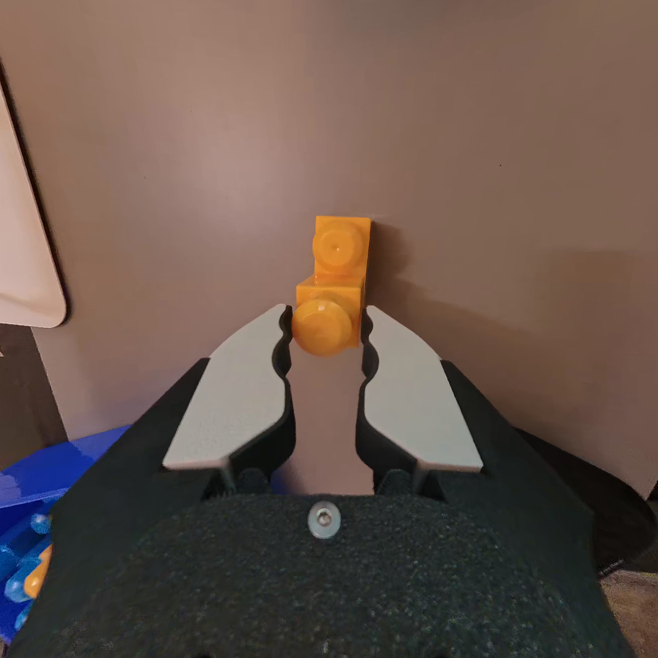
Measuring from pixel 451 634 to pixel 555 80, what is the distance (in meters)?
0.233

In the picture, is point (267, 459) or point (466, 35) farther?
point (466, 35)

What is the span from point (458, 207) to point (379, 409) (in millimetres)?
158

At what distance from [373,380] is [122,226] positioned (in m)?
0.244

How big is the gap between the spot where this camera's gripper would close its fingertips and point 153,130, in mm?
183

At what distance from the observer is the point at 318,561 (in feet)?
0.144

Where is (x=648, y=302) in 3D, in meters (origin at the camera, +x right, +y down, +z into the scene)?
(0.203, -0.017, 0.175)

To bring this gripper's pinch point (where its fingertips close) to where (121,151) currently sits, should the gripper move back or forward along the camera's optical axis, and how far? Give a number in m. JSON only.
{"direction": "forward", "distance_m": 0.057}

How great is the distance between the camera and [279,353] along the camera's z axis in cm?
9.7

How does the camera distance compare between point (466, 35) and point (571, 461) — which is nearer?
point (466, 35)

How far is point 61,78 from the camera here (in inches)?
7.51

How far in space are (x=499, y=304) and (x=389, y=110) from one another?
0.467 ft

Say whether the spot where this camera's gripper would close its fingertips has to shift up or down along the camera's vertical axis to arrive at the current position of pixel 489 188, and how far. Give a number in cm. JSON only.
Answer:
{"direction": "up", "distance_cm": 7.7}

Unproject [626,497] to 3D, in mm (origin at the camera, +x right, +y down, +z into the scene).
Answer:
(226, 128, 209)

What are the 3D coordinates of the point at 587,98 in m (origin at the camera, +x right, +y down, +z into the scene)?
(0.139, -0.124, 0.149)

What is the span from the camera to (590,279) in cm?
17.7

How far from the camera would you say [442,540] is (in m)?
0.047

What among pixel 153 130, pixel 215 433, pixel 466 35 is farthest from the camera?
pixel 153 130

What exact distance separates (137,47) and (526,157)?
9.93 inches

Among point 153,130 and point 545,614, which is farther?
point 153,130

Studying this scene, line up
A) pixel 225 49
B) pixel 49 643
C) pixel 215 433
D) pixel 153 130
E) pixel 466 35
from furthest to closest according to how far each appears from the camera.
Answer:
pixel 153 130 → pixel 225 49 → pixel 466 35 → pixel 215 433 → pixel 49 643

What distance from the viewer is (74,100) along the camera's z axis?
194 mm

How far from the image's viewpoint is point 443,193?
17.5cm

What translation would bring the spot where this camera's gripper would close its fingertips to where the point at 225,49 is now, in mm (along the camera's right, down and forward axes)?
(-62, -162, 26)

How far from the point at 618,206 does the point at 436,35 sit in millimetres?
142

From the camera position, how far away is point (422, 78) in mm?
158

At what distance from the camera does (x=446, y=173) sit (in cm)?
17.2
